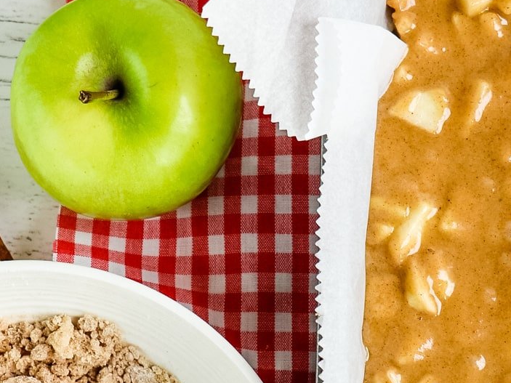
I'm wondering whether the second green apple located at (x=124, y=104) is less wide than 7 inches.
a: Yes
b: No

a

